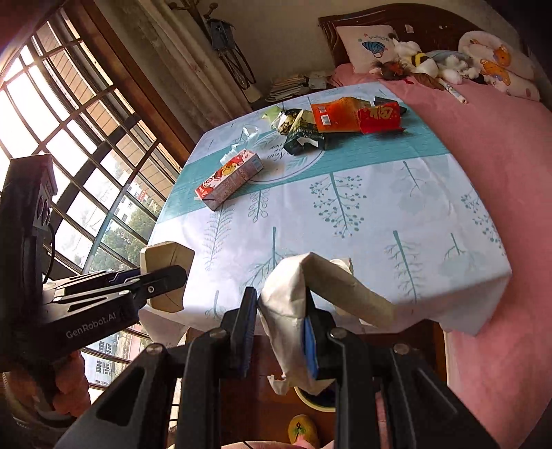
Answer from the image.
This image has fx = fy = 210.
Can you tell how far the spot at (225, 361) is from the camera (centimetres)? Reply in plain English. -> In camera coordinates, the spot at (225, 361) has a depth of 7.1 cm.
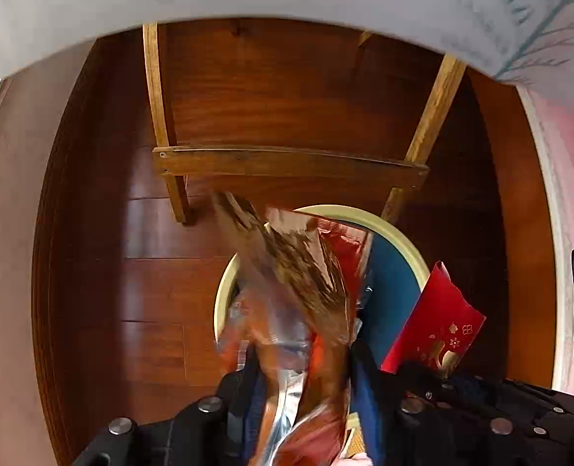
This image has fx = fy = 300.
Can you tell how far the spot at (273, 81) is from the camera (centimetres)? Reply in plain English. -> In camera coordinates, the spot at (273, 81) has a depth of 65.4 cm.
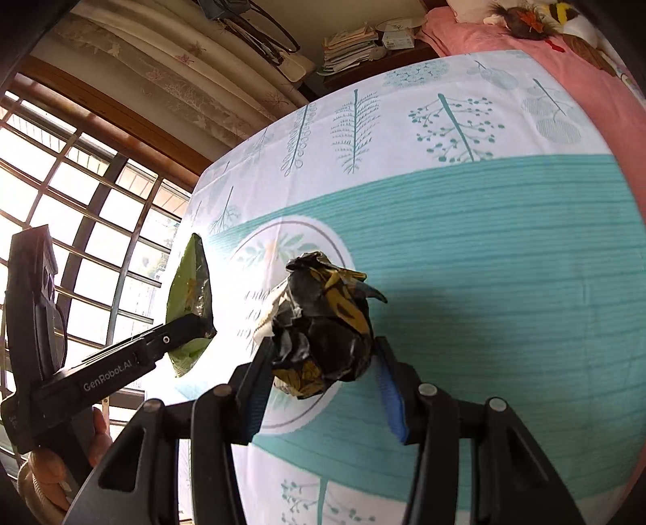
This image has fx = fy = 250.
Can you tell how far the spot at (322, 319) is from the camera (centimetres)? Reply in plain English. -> In camera coordinates, the spot at (322, 319) has a depth of 9.8 cm.
